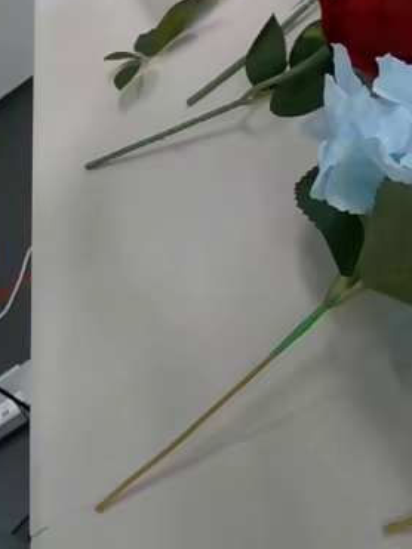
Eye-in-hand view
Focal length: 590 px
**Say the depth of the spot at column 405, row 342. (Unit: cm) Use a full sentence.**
The distance from the camera to the spot at column 405, row 342 is 29.6 cm.

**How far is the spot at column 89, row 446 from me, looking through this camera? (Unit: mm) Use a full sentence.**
Relative to the camera, the spot at column 89, row 446 sits at a depth of 363 mm.

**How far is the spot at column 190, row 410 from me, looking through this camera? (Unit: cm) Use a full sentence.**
The distance from the camera to the spot at column 190, row 410 is 33.9 cm.

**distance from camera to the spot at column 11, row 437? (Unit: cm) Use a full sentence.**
The camera is separated from the spot at column 11, row 437 by 146.7 cm.

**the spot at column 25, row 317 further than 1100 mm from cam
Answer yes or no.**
Yes.

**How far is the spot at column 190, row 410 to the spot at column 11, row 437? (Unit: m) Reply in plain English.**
Straight-line distance, the spot at column 190, row 410 to the spot at column 11, row 437: 1.268 m.

